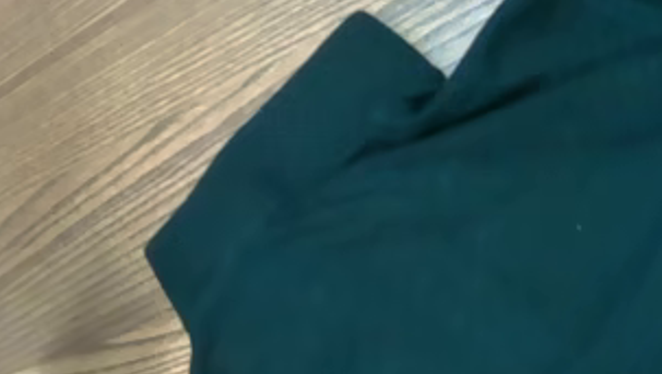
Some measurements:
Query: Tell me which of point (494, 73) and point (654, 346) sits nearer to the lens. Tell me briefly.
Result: That's point (654, 346).
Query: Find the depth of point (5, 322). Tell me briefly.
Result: It's 46 centimeters away.
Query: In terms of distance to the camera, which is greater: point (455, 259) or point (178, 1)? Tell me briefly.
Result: Point (178, 1), I'd say.
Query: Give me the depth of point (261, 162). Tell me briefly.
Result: Roughly 40 centimeters from the viewpoint.
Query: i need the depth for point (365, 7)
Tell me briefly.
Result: Point (365, 7) sits about 39 centimeters away.
